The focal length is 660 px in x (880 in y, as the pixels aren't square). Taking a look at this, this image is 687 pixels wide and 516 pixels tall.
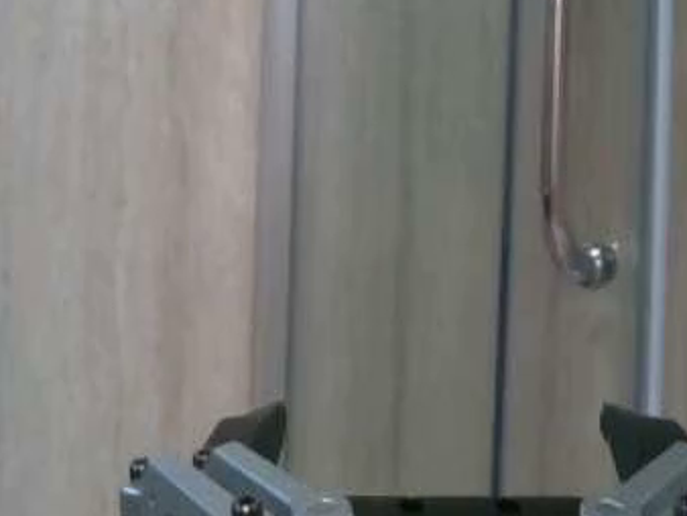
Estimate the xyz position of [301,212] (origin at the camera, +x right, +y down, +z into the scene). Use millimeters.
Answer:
(-44, -38, 706)

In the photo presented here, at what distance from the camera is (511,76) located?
377 mm

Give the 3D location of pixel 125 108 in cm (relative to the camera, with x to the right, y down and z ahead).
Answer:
(-21.0, -10.9, 65.1)

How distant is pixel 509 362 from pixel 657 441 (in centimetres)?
20.4

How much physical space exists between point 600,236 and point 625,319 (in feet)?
0.117

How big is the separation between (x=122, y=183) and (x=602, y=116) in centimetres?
47.2

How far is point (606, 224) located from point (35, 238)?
1.671ft

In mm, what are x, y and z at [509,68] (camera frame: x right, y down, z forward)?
(98, -85, 379)

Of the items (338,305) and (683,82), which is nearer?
(338,305)

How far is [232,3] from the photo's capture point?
68.5 centimetres

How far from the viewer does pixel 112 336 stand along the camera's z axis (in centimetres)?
66.3

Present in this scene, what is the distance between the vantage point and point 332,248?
0.724 meters

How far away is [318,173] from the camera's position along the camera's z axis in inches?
27.98

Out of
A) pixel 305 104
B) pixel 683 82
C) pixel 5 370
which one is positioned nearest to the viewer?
pixel 5 370

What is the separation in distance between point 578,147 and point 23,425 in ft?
1.757

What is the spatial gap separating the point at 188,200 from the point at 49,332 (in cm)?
15.4

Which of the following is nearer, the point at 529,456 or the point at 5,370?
the point at 529,456

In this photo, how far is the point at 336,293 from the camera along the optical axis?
723 mm

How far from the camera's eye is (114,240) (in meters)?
0.657

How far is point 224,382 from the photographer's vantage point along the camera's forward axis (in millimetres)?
711

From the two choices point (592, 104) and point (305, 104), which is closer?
point (592, 104)

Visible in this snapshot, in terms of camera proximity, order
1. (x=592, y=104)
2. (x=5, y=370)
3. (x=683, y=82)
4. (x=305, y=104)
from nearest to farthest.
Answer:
(x=592, y=104) → (x=5, y=370) → (x=305, y=104) → (x=683, y=82)

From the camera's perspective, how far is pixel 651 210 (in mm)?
331
